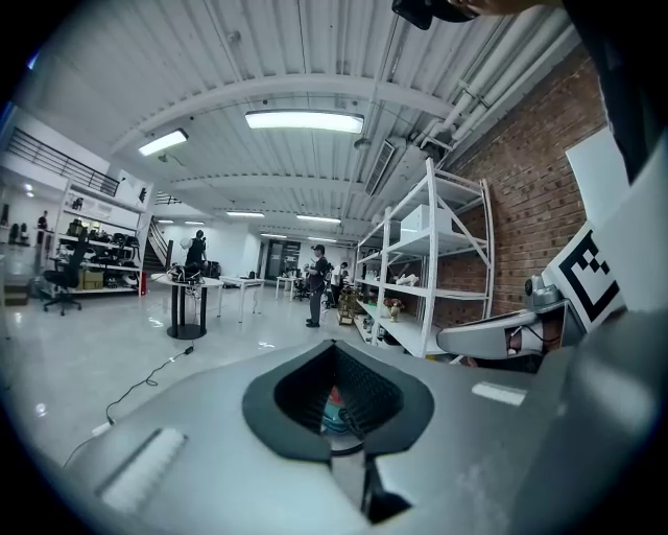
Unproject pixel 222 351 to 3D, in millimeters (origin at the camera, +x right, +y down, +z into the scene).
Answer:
(-1281, 1002, 1482)

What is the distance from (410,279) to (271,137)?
2610 millimetres

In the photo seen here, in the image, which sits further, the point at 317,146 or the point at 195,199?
the point at 195,199

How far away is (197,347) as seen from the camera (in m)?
1.385

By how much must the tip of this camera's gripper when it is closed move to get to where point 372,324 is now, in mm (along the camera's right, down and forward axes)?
(660, 972, 2494)

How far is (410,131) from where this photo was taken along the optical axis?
1.545 meters

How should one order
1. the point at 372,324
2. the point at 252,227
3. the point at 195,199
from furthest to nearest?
the point at 252,227 → the point at 195,199 → the point at 372,324

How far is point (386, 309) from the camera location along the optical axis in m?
2.184

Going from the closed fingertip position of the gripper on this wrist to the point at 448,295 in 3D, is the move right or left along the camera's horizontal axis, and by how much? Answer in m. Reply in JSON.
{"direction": "right", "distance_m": 0.732}

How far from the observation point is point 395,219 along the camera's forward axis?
1.950 m

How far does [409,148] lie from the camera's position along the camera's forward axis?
1.492 metres

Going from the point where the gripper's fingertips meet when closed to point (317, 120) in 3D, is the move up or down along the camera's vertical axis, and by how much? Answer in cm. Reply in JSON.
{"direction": "up", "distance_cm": 144.6}

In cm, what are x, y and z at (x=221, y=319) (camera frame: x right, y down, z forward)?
(-199.2, 96.5, 240.8)

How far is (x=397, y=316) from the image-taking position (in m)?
1.617

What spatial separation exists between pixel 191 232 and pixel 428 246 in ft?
22.869

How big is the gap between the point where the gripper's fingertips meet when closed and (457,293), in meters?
1.157

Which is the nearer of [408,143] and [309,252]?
[408,143]

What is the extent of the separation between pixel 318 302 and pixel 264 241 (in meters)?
3.400

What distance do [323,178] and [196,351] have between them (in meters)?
3.361

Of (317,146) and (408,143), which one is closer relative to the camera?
(408,143)

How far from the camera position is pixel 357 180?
285.2 cm

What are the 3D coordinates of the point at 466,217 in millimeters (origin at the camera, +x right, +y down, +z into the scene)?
(1342, -481, 1295)

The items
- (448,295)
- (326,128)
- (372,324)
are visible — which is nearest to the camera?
(448,295)

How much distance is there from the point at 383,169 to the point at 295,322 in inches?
121.75

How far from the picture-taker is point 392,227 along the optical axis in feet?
7.023

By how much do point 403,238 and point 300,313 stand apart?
301.1 cm

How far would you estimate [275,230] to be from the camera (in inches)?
202.90
